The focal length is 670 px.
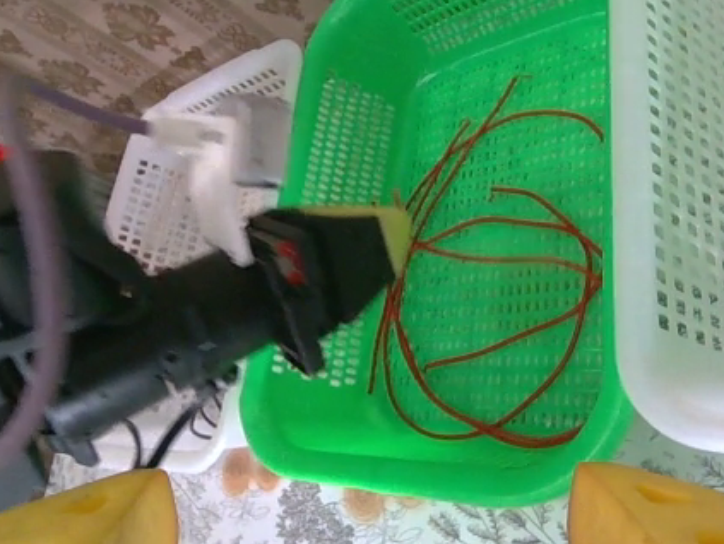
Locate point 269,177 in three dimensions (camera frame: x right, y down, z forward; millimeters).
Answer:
(-43, -44, 311)

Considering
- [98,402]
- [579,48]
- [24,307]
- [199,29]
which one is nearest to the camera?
[24,307]

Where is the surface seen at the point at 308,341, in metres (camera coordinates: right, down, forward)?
(-0.024, 0.032, 0.312)

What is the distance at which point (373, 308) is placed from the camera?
1.685ft

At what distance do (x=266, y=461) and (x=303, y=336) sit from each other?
0.451 feet

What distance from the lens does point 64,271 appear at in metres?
0.25

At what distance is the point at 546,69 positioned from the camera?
480 millimetres

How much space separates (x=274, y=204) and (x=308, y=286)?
18.8 centimetres

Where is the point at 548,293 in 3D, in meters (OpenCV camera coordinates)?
(0.118, 0.013, 0.423)

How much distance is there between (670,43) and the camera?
1.101 ft

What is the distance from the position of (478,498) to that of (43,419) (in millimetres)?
191

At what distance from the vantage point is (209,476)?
23.55 inches

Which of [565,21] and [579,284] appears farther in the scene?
[565,21]

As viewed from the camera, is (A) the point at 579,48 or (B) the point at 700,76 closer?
(B) the point at 700,76

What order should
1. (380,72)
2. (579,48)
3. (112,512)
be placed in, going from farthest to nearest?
(380,72) > (579,48) > (112,512)

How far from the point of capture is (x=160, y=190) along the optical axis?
0.69m

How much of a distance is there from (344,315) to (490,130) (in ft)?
0.77

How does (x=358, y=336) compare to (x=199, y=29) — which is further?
(x=199, y=29)

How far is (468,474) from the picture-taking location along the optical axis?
1.053ft

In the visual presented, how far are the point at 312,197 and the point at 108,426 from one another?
0.833ft

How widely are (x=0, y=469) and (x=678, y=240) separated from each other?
300mm

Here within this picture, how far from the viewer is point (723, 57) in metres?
0.37

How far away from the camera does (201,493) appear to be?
0.60 meters
